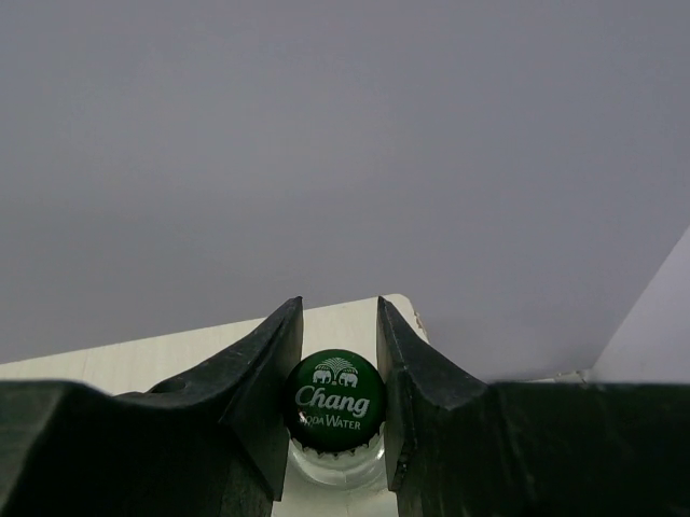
Which sits further from the lens, the point at [561, 316] or the point at [249, 322]?
The point at [561, 316]
I want to know how far the point at [317, 379] is from the camera. Report lengths in meters.
0.105 m
I'd like the distance from the camera to the point at [513, 276]. Report lengths in meters.
0.543 m
Estimate the camera's range to the point at [325, 119]. Report lengths in meters.
0.373 m
Give me the range from the camera to the point at [150, 140]. Report lengths in meters.
0.361 m
distance camera the point at [496, 61]
Report lengths in meters.
0.361 m
What's the spatial distance between the point at [150, 140] and the point at [249, 322] (meters)?
0.179 m
